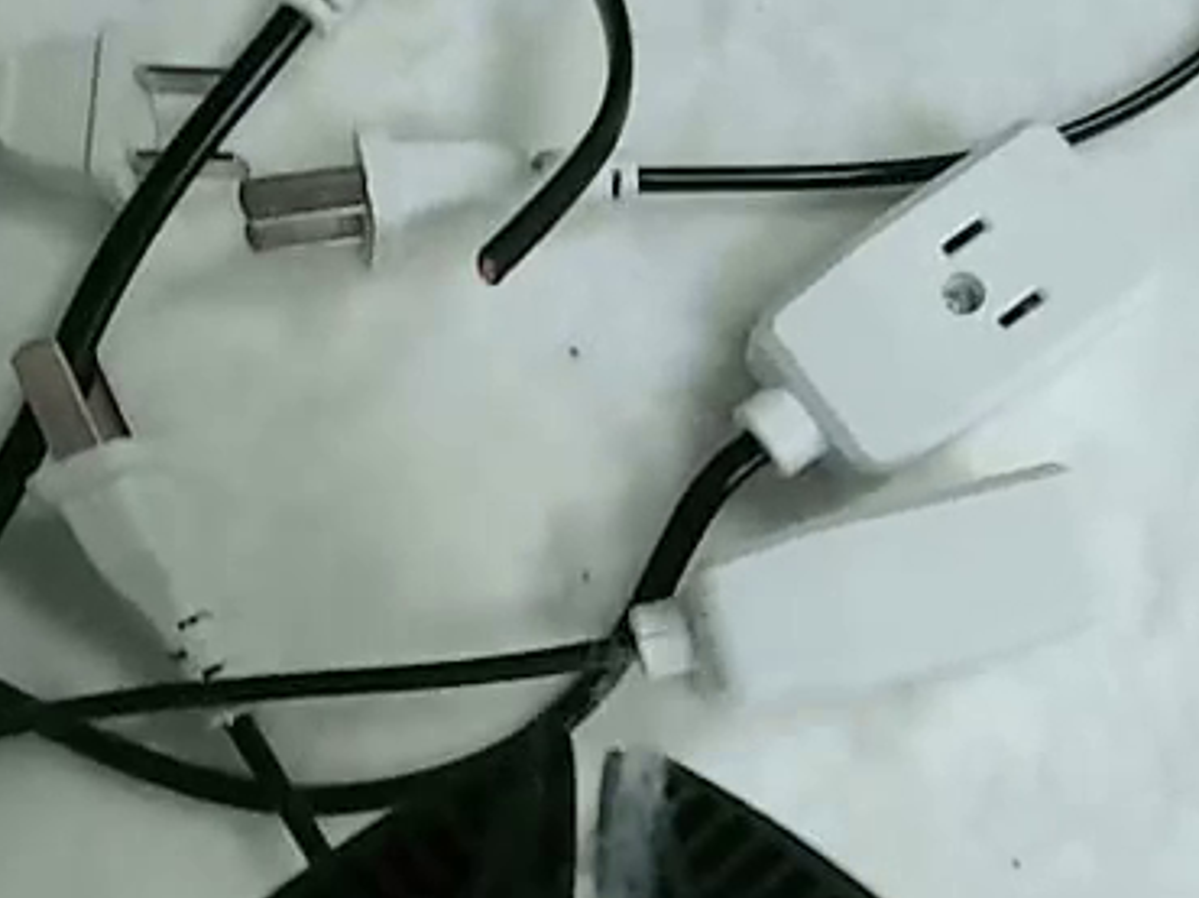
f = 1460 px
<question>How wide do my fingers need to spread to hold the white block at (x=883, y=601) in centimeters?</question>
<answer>About 2.3 centimeters across.</answer>
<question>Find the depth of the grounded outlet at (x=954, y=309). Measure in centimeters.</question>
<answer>Looks like 19.6 centimeters.</answer>
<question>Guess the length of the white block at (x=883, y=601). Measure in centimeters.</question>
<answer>Probably 6.0 centimeters.</answer>
